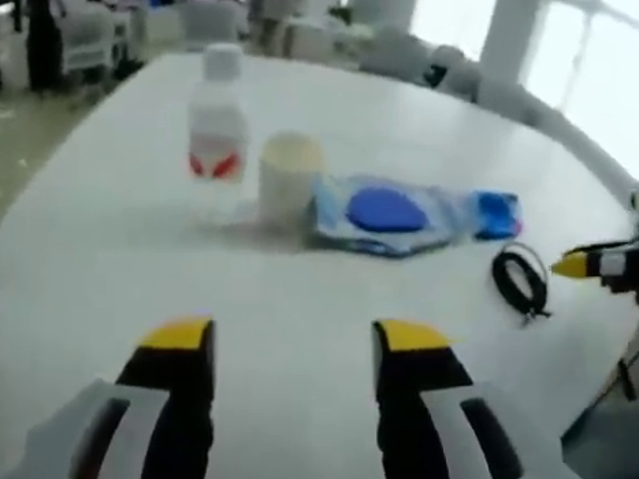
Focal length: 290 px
**Point (133,166) vs the bottle at (218,137): is the first one nearer the camera? Answer yes or no.**
No.

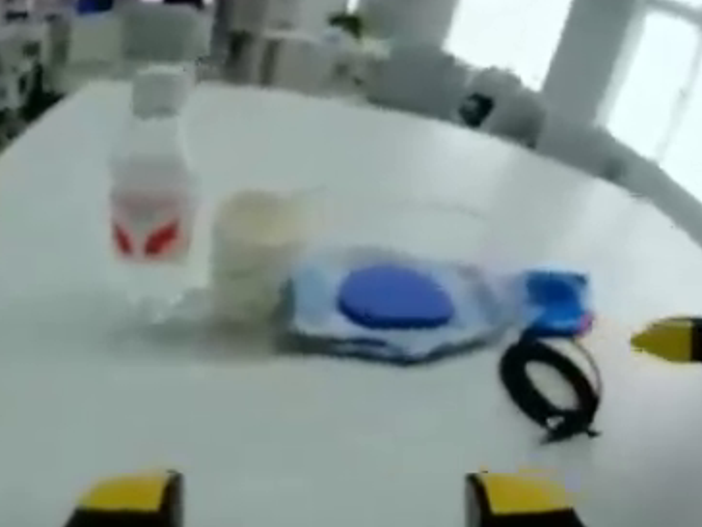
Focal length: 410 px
**Point (463,190) vs the blue tissue pack at (558,300): is the first one nearer the camera? Answer yes or no.**
No.

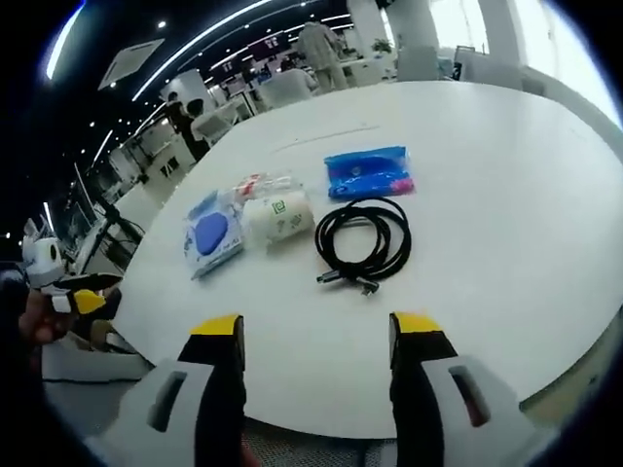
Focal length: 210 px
**Point (158,271) vs point (398,156): is the first one nearer the camera? Answer yes or no.**
No.

